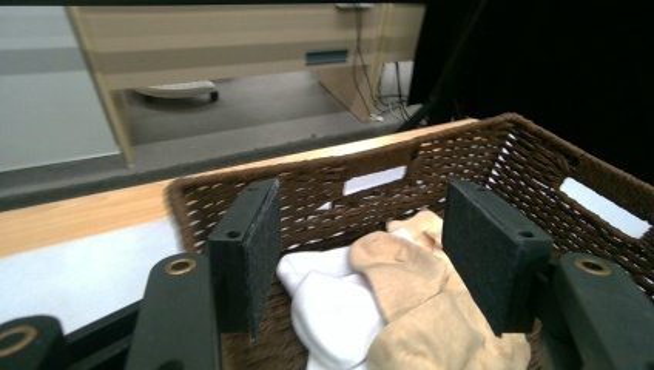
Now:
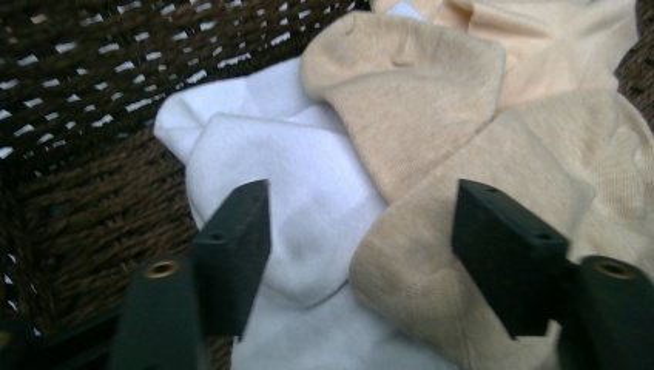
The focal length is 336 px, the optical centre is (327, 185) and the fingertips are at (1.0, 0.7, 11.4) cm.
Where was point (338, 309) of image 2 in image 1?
out of view
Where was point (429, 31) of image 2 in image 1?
[413, 247]
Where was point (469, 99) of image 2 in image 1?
[427, 284]
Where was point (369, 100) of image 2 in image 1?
[383, 277]
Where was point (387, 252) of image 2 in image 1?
[387, 342]
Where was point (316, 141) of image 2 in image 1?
[357, 291]
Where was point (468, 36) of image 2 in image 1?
[431, 253]
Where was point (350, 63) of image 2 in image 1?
[374, 255]
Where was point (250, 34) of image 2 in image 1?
[327, 228]
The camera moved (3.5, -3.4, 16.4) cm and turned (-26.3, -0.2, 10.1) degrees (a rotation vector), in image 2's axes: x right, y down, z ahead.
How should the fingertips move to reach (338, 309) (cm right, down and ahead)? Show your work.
In image 1: out of view, so can't triangulate
Depth ≈ 11.9 cm
Right of the camera = (x - centre x) × depth / focal length = (338 - 327) × 11.9 / 336 = 0.4 cm
Down from the camera = (y - centre y) × depth / focal length = (309 - 185) × 11.9 / 336 = 4.4 cm
From the fingertips = (right, down, depth) - fingertips = (0.4, 4.4, 11.9) - (1.0, 0.7, 11.4) = (-0.6, 3.7, 0.5) cm
Would closing now pinch that exact spot? no
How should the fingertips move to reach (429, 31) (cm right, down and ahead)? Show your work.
In image 1: (413, 247)
Lens distortion: small
Corrected for the turn = (413, 247) rotated by (26.3, 0.2, -10.1) degrees = (413, 73)
Shift in y = 73 - 31 = 42 px
Pixels from centre = 73 - 185 = -112 px
Depth = (focal length × move down - pixels from centre × move ahead) / shift = (336 × (-3.4) - (-112) × 16.4) / 42 = (-1142.4 - (-1836.8)) / 42 = 694.4 / 42 = 16.5 cm
Right of the camera = (x - centre x) × depth / focal length = (429 - 327) × 16.5 / 336 = 5.0 cm
Down from the camera = (y - centre y) × depth / focal length = (31 - 185) × 16.5 / 336 = -7.6 cm
From the fingertips = (right, down, depth) - fingertips = (5.0, -7.6, 16.5) - (1.0, 0.7, 11.4) = (4.0, -8.3, 5.1) cm
Would closing now pinch that exact spot? no
